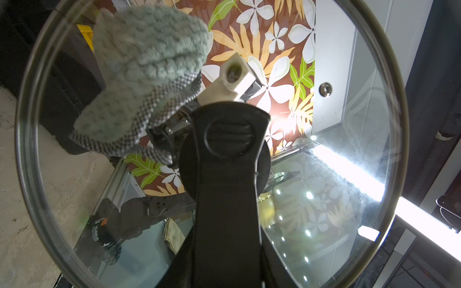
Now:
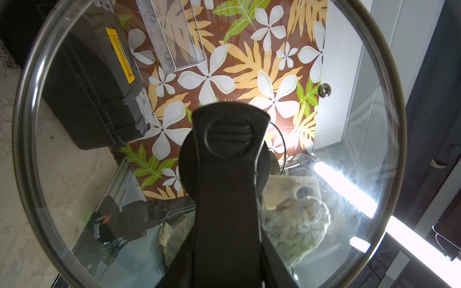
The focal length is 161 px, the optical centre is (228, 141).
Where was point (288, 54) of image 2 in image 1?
[278, 35]
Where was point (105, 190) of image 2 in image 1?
[102, 192]
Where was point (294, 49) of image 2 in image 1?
[284, 29]
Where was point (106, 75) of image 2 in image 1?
[84, 75]
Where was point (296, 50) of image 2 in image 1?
[286, 29]
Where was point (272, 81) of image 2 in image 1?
[263, 66]
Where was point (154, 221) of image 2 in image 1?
[149, 220]
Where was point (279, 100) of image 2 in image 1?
[272, 85]
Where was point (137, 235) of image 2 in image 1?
[133, 235]
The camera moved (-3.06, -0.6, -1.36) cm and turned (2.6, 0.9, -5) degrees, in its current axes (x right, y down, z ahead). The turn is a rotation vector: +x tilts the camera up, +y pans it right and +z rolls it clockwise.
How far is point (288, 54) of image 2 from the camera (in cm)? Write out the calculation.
Same point in image 1: (278, 35)
Lens distortion: small, but non-square pixels can throw off triangulation
Depth ≈ 67.6 cm
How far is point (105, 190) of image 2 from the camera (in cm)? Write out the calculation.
Same point in image 1: (102, 192)
Lens distortion: small
Without the rotation = (102, 192) rotated by (-2.6, -0.9, 5) degrees = (92, 189)
Disparity in x = 92 − 105 = -13 px
Pixels from centre = 92 − 228 = -136 px
Depth = (focal length × move right − pixels from centre × move ahead) / disparity = (161 × (-3.06) − (-136) × (-1.36)) / (-13) = (-492.66 − 184.96) / (-13) = -677.62 / (-13) = 52.1 cm
